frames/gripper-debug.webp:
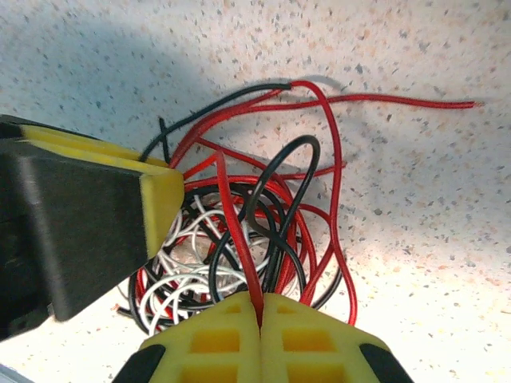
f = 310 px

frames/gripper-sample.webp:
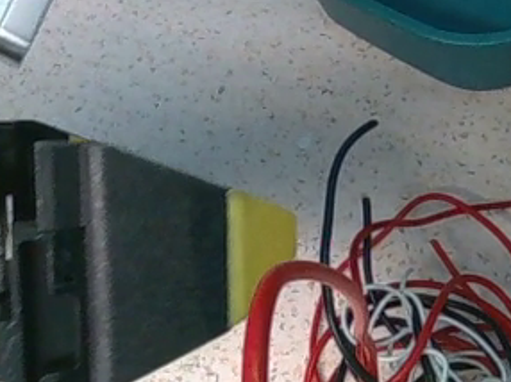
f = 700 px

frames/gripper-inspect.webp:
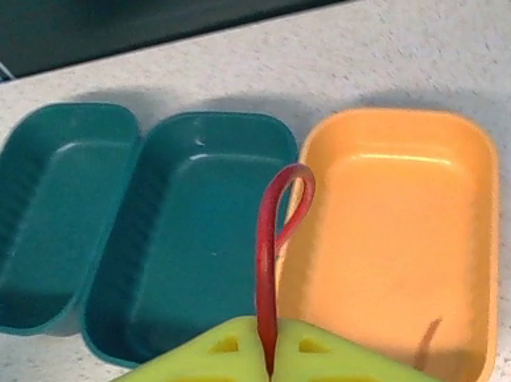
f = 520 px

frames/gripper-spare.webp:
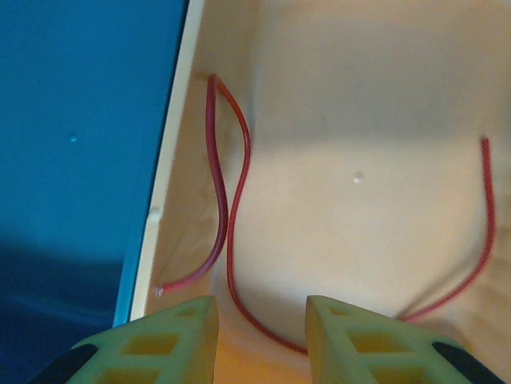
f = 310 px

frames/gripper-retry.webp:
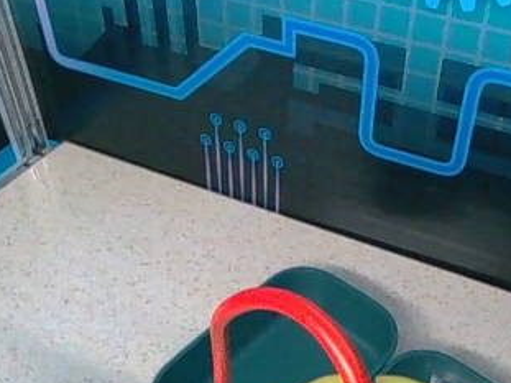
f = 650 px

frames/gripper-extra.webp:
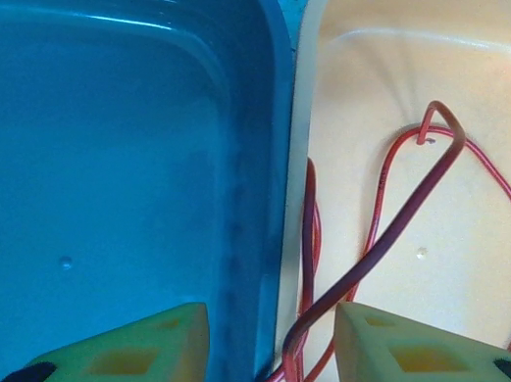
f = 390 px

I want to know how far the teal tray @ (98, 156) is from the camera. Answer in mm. 168
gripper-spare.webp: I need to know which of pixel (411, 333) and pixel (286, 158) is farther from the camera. pixel (286, 158)
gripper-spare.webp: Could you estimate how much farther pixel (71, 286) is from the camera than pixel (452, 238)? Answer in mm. 28
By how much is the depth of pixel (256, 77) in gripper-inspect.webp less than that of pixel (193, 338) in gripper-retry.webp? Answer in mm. 154
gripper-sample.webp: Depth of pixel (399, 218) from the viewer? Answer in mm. 344
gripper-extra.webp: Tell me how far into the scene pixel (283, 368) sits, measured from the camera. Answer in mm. 113
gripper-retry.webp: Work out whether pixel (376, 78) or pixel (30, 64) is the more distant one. pixel (30, 64)
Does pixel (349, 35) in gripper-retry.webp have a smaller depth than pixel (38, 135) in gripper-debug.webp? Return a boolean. False
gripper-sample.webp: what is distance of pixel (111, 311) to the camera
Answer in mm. 160
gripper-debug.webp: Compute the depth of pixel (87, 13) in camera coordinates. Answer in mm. 193
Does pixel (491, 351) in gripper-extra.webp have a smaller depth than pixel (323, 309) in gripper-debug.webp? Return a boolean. True
